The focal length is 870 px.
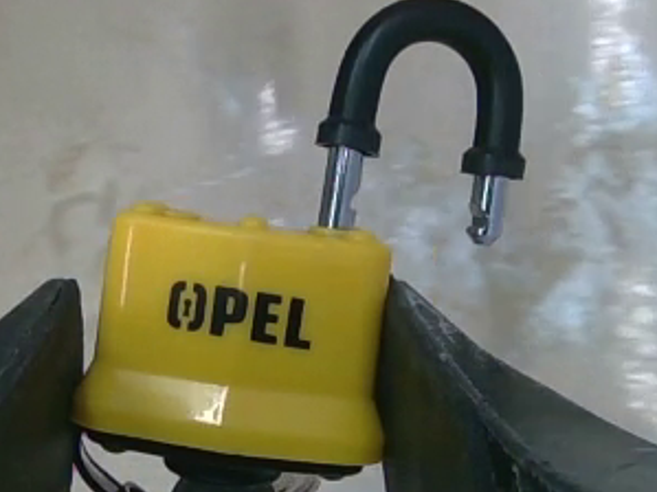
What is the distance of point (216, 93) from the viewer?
33.9cm

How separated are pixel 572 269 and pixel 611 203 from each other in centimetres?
2.6

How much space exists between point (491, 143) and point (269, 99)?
0.197 m

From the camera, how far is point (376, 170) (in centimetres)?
32.2

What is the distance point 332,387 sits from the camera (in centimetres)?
13.1

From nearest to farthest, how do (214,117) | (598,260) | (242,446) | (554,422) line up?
(554,422)
(242,446)
(598,260)
(214,117)

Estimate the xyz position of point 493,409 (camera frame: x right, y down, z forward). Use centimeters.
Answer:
(1.7, 1.7, 9.3)

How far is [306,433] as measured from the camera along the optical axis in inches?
5.03

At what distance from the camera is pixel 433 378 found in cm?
10.8

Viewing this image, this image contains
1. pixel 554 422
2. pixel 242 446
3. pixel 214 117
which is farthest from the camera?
pixel 214 117

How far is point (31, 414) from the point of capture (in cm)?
10.5

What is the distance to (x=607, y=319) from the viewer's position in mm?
301

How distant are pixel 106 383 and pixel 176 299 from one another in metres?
0.016

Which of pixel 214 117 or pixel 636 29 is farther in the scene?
pixel 214 117

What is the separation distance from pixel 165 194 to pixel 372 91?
21.4 cm

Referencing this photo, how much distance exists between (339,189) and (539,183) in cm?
18.5

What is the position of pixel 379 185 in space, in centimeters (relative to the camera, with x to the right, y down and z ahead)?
(1.8, -2.3, 32.2)

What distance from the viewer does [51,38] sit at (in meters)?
0.358

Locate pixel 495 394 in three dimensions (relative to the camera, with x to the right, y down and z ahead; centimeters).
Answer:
(1.8, 1.6, 9.7)

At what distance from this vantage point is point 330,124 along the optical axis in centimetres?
14.0

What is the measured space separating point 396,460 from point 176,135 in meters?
0.233

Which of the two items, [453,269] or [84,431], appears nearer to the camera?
[84,431]

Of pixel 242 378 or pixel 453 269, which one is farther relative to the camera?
pixel 453 269
